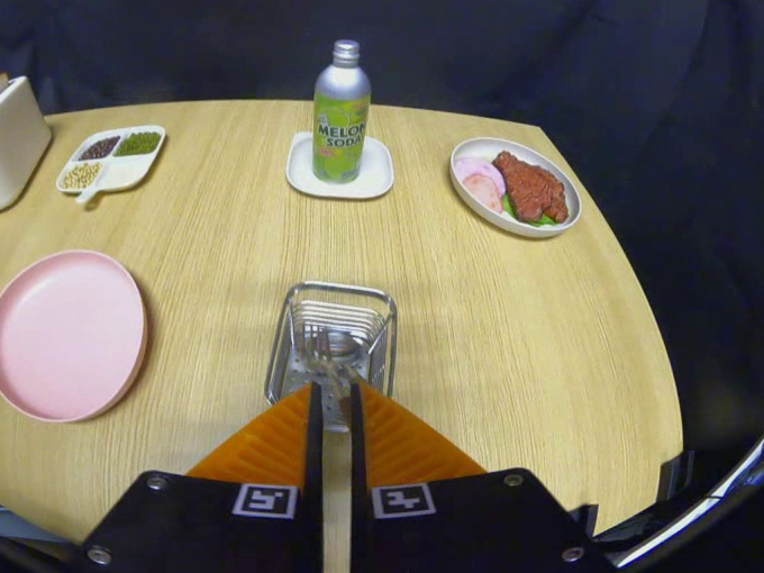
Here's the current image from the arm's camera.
will need to grip the soda bottle at pixel [342, 111], how wide is it Just about 2.2 inches.
Where in the image can you see the divided snack dish? [112, 157]
At which pixel can you see the table, and how far away, in inches? [509, 349], 12.1 inches
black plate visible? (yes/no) No.
At which pixel can you see a pink plate, and how far away, in inches? [66, 336], 10.9 inches
